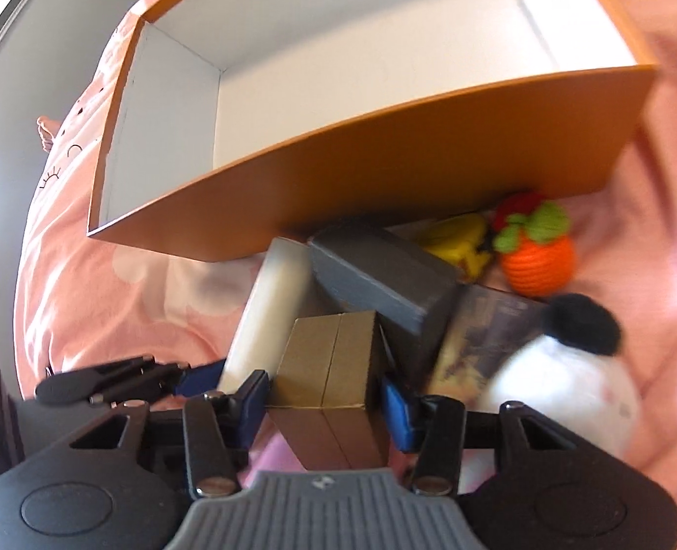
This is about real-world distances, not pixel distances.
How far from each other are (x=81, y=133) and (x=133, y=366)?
39.8cm

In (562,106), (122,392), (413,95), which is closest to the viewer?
(562,106)

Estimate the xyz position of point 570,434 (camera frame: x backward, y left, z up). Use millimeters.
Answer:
(-66, -53, -35)

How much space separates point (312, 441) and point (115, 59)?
61.3 centimetres

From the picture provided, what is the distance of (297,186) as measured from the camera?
159 millimetres

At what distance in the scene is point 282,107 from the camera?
0.913ft

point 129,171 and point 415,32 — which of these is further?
point 415,32

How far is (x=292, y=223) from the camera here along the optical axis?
19.7cm

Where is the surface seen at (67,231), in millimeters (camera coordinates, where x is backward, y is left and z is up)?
(-260, 238, 42)

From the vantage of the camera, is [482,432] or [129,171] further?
[129,171]

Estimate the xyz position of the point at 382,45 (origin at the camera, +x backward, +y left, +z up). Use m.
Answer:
(-0.247, -0.036, 0.180)

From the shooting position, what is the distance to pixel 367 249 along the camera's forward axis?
16.7cm

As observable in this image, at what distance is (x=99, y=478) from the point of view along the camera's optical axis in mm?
47

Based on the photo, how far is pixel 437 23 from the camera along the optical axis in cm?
22.8

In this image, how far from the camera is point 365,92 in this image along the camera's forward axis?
0.815 feet

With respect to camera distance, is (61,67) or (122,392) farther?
(61,67)

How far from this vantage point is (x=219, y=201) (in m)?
0.16

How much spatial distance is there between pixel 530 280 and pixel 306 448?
0.12 meters

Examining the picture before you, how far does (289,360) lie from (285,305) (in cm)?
5.6

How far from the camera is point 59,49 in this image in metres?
0.97

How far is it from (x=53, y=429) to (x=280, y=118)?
26.4cm

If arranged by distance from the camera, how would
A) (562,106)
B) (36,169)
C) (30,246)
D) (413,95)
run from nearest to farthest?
(562,106) < (413,95) < (30,246) < (36,169)

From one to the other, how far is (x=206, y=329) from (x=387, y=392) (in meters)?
0.18
